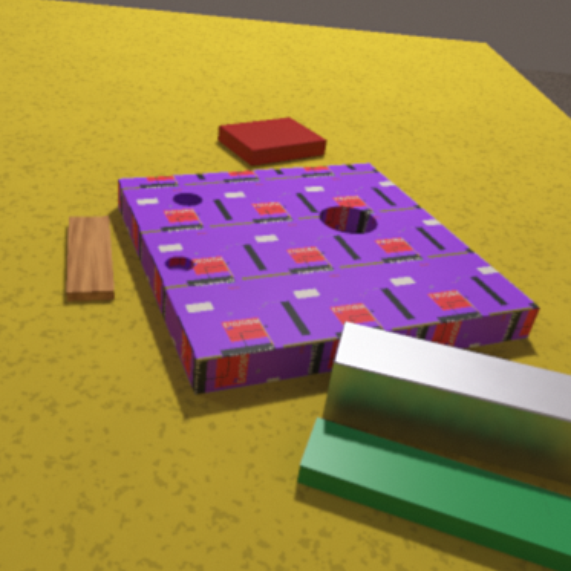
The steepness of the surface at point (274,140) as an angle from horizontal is 2 deg.
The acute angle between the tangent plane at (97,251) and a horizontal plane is 0 deg.
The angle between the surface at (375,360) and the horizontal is 0 deg.
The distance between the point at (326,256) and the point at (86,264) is 15 centimetres.
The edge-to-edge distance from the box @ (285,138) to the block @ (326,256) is 5 centimetres.
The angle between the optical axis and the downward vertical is 57 deg.
